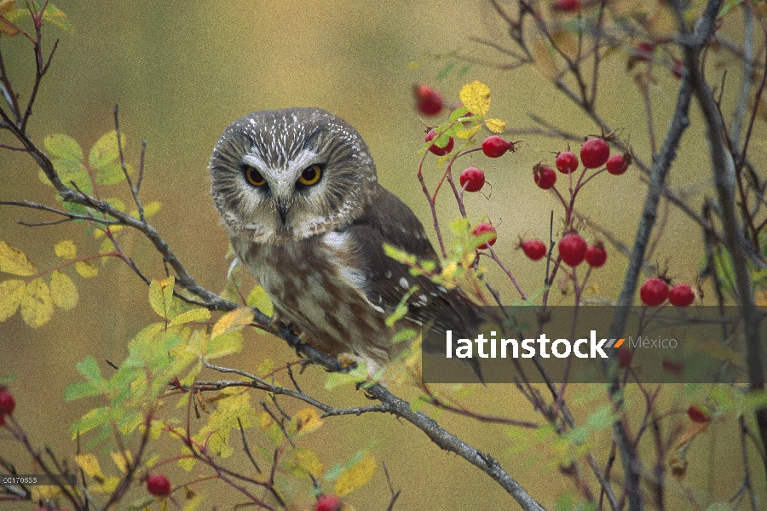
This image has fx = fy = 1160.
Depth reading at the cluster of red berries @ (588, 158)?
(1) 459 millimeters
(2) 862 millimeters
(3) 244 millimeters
1
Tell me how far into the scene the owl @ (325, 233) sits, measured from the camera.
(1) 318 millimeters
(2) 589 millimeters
2
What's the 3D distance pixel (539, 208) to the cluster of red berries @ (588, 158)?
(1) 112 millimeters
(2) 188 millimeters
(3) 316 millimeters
3
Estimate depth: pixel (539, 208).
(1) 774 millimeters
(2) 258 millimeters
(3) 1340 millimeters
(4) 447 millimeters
1
